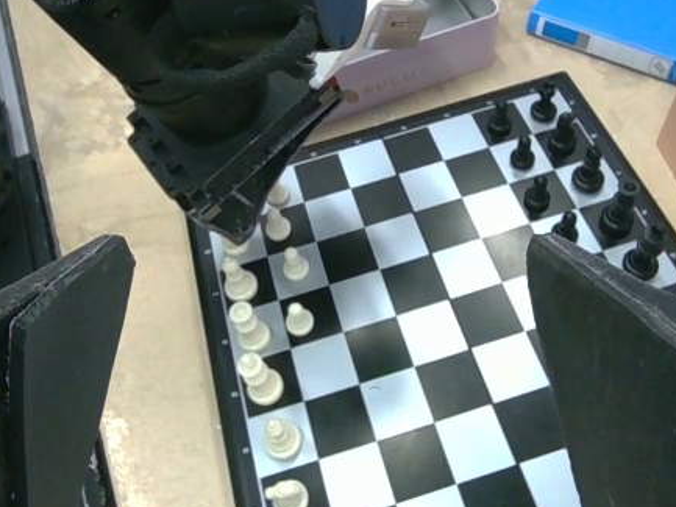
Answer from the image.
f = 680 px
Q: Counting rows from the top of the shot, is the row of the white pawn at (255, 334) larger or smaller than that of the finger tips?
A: larger
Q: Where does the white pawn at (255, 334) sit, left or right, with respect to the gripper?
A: left
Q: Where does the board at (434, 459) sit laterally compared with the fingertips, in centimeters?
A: right: 5.2
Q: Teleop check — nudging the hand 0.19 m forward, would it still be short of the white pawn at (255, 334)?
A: no
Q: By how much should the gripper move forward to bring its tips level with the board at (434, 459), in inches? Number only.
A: 0.8
